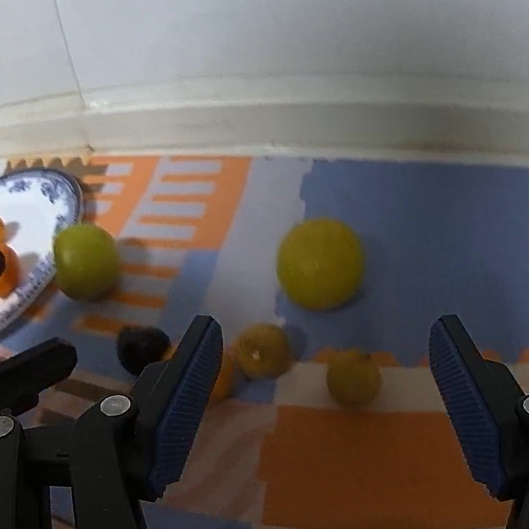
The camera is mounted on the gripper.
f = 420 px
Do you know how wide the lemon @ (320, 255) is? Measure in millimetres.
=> The estimated width of the lemon @ (320, 255) is 46 millimetres.
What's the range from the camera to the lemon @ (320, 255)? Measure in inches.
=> In camera coordinates, the lemon @ (320, 255) has a depth of 8.4 inches.
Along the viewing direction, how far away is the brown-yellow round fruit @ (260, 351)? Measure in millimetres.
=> The brown-yellow round fruit @ (260, 351) appears at a camera distance of 190 millimetres.
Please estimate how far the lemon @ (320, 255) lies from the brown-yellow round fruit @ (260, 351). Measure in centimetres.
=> Between the lemon @ (320, 255) and the brown-yellow round fruit @ (260, 351), the distance is 5.7 centimetres.
